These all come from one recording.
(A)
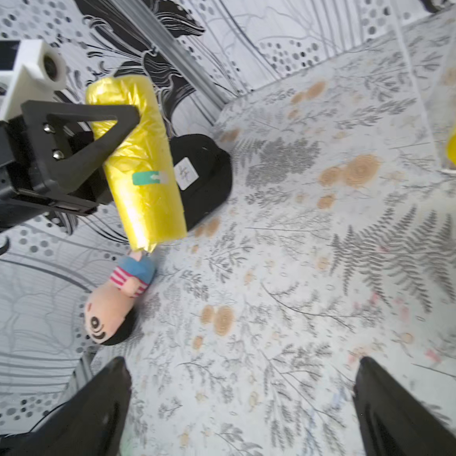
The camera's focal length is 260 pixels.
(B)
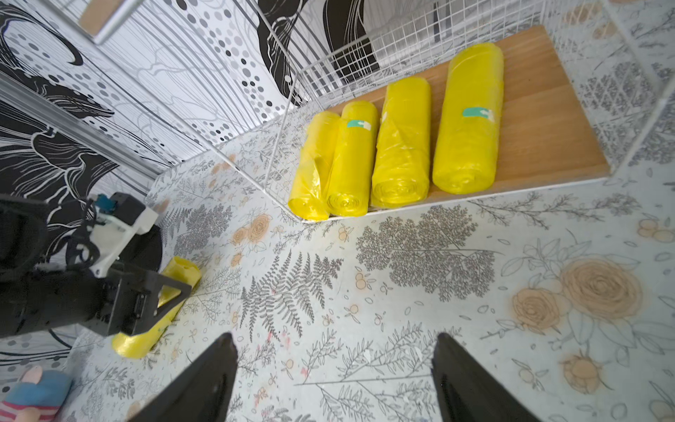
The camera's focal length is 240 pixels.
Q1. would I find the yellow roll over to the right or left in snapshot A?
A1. left

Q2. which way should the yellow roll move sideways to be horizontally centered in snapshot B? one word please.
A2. left

